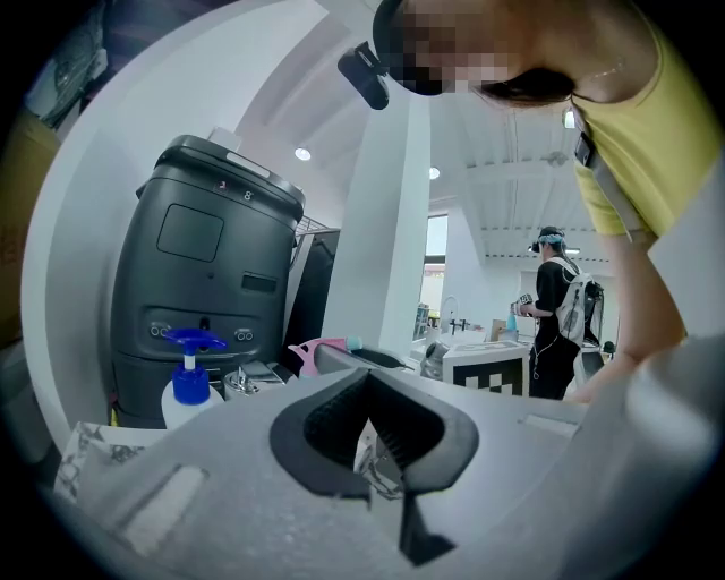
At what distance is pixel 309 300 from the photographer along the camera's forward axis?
80.3 cm

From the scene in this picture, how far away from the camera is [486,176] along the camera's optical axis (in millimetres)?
1659

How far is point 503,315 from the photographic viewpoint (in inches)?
164.12

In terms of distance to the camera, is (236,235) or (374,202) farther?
(374,202)

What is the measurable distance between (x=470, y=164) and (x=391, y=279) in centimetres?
240.5

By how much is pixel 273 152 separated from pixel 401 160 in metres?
5.933

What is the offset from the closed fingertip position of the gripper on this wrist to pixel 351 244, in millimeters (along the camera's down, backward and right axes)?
(-191, -427, -48)

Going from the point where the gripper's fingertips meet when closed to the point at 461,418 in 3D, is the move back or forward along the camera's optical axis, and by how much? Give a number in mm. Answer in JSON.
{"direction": "back", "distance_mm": 59}

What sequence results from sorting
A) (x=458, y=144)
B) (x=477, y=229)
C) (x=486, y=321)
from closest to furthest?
(x=458, y=144)
(x=477, y=229)
(x=486, y=321)

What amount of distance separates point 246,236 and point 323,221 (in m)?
6.116

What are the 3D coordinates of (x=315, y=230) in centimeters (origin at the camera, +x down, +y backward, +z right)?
(-30.5, -87.9, -26.3)

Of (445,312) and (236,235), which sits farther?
(445,312)

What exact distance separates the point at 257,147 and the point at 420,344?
631.6cm

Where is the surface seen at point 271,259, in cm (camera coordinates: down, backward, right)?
(-8.6, -50.3, -29.6)

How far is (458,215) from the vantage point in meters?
4.974

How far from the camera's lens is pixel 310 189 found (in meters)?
5.385

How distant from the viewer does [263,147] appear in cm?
381.0

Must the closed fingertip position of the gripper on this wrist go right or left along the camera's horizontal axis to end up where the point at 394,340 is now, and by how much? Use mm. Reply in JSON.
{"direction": "right", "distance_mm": 79}

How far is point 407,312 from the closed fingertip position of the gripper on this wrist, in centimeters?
42.2

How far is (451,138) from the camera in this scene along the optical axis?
1.296m

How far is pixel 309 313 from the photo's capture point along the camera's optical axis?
79.0 cm

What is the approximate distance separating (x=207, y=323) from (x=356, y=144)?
523.0 cm

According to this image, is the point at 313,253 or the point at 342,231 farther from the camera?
the point at 313,253

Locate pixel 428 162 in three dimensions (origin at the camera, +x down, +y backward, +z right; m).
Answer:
(-0.513, -0.589, 0.265)

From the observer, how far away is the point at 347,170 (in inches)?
198.33

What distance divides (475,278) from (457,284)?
1.938ft

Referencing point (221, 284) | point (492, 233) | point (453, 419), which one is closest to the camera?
point (453, 419)
